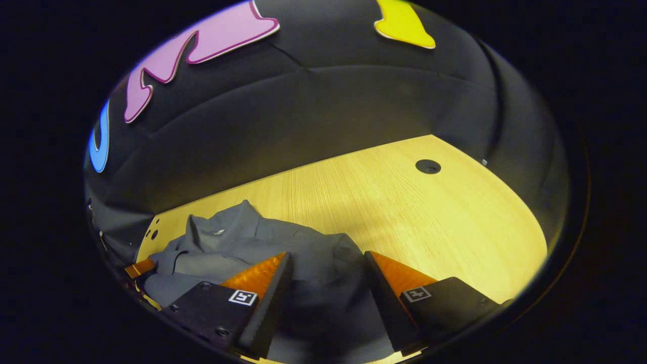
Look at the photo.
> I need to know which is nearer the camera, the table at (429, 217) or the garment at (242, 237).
The table.
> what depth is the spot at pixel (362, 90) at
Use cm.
24.3 cm.
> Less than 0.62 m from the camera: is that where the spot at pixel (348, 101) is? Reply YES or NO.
YES.
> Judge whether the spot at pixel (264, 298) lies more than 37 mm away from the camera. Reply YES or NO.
YES.
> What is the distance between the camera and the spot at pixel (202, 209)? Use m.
0.328 m.
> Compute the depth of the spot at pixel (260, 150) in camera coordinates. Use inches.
11.8 in.
